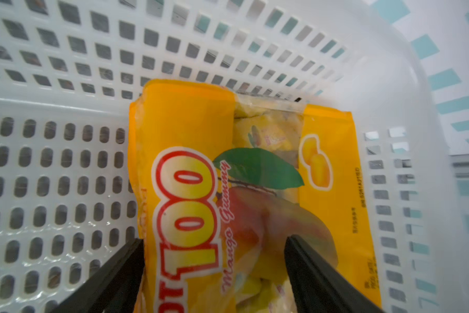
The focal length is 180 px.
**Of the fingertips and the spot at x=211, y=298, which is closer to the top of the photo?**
The fingertips.

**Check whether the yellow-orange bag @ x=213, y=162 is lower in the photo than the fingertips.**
No.

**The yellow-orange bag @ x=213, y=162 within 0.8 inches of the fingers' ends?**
No.

